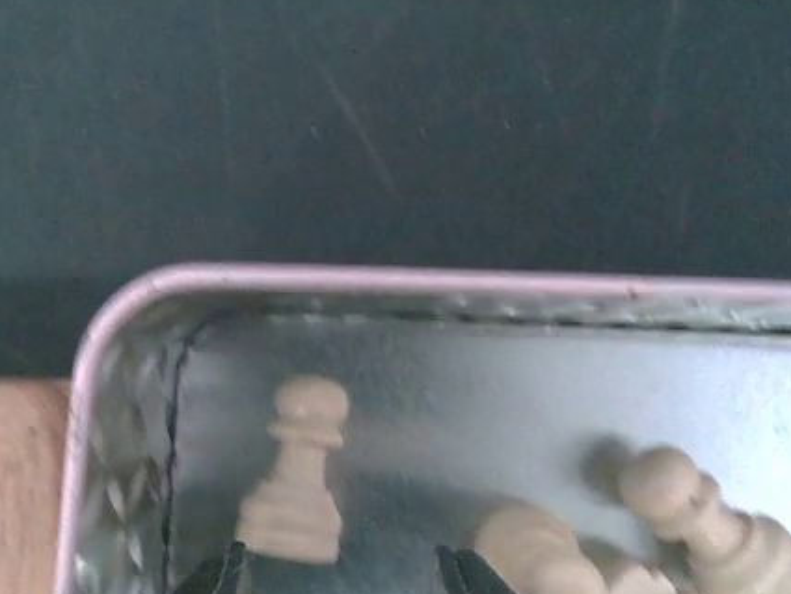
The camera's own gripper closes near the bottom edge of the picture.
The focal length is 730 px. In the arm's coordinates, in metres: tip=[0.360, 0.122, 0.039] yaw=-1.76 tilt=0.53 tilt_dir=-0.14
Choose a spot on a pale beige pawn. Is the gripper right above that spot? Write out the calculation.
Pale beige pawn: at (291, 518)
Spot straight below the gripper: (343, 550)
Gap right in the picture ≈ -0.007 m
Gap up in the picture ≈ 0.007 m
Picture right, in the arm's axes = (cos(yaw), sin(yaw)) = (cos(-1.76), sin(-1.76)) = (-0.188, -0.982)
Picture up, in the arm's axes = (-sin(yaw), cos(yaw)) = (0.982, -0.188)
Move = gap right × picture right + gap up × picture up = -0.007 × (-0.188, -0.982) + 0.007 × (0.982, -0.188) = (0.008, 0.006) m
Goal = tip + move = (0.360, 0.122) + (0.008, 0.006) = (0.368, 0.128) m
Length of the move = √(0.008² + 0.006²) = 0.010 m
Lined up (within 0.02 m)? 0.010 < 0.02, so yes
